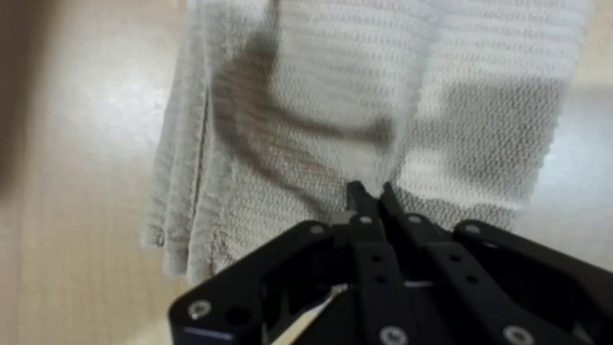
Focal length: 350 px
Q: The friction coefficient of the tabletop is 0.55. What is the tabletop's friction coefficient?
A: The tabletop's friction coefficient is 0.55.
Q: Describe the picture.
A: A black gripper reaches over a folded, pale ribbed cloth lying on a light wood-toned surface, with shadows falling across it.
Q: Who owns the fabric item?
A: I can't tell who owns it from the photo.
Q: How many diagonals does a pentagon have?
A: A pentagon has five diagonals.
Q: Work out how far the surface at (353,36) is from the surface at (240,326).
A: It's about 12.1 cm.
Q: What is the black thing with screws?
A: A robot gripper
